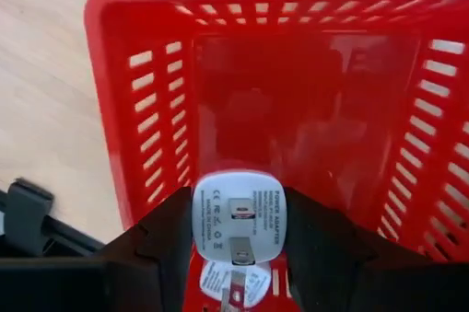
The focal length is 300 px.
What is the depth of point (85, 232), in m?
0.19
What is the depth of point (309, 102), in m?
0.13
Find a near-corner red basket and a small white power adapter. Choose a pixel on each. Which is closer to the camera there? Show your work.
Near-corner red basket: at (318, 82), depth ≈ 12.3 cm
Small white power adapter: at (238, 198), depth ≈ 8.7 cm
Comparison: 8.7 < 12.3
Closer: small white power adapter
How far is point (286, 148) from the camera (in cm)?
13.9
